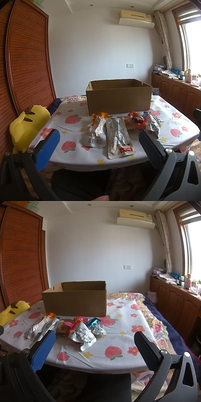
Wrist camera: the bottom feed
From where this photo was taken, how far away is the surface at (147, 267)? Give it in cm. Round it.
I'd estimate 194 cm.

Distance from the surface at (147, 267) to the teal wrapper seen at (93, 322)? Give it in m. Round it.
Approximately 2.13 m.

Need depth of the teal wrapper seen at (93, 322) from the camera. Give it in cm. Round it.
About 36 cm.

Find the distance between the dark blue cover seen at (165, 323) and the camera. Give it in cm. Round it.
Looks like 74 cm.

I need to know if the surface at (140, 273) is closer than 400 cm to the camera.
yes

